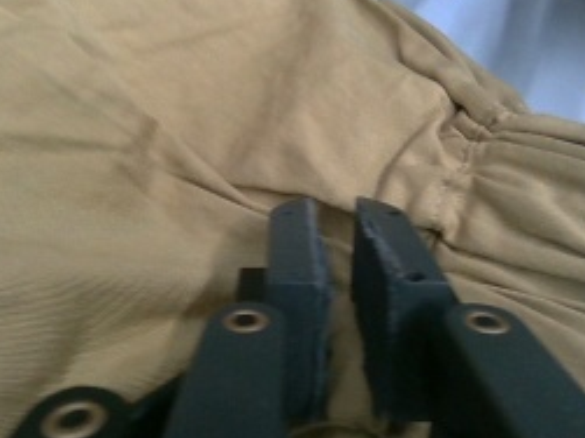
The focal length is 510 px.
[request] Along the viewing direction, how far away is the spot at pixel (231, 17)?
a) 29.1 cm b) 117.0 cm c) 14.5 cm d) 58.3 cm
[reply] c)
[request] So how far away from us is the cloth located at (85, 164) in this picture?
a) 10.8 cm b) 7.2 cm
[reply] a)
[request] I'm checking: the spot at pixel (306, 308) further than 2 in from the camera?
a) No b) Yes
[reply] b)
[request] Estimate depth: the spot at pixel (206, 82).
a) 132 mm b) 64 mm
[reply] a)
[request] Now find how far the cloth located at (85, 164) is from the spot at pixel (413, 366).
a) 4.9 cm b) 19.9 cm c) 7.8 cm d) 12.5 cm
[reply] c)
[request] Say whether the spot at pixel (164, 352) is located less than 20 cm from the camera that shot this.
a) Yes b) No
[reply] a)
